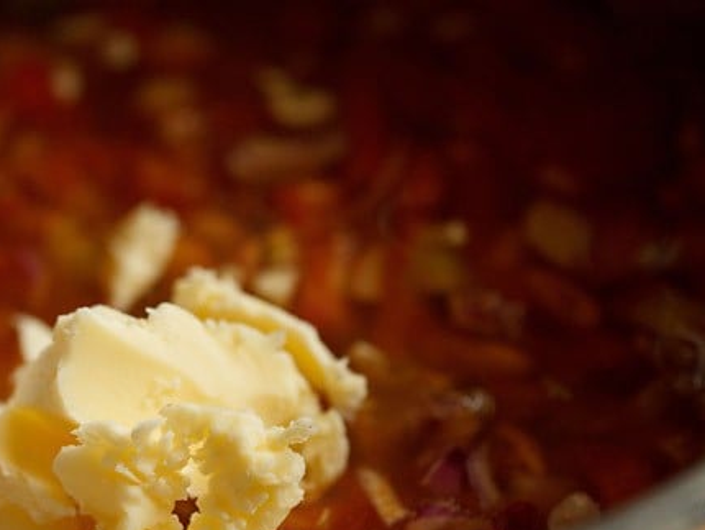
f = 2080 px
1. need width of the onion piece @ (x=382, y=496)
Somewhere near 0.4 centimetres.
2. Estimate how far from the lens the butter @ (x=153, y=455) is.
28.5 centimetres from the camera.
